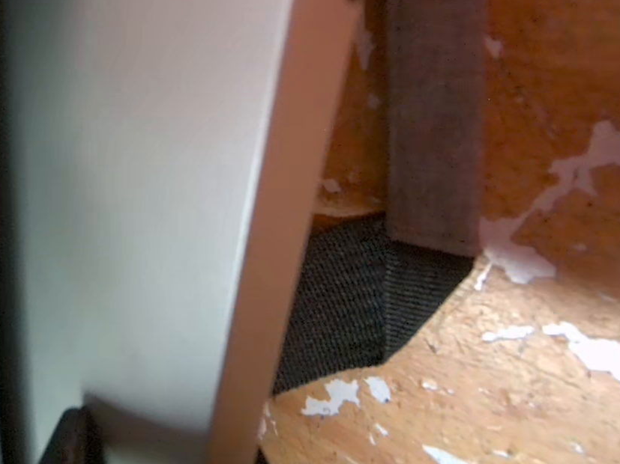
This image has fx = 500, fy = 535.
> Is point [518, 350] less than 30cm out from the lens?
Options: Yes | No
Yes
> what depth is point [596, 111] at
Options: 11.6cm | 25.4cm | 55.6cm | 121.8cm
11.6cm
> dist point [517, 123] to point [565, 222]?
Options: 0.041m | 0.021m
0.021m
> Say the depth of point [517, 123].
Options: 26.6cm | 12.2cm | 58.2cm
12.2cm
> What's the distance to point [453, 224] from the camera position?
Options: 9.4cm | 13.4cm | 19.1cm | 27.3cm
13.4cm
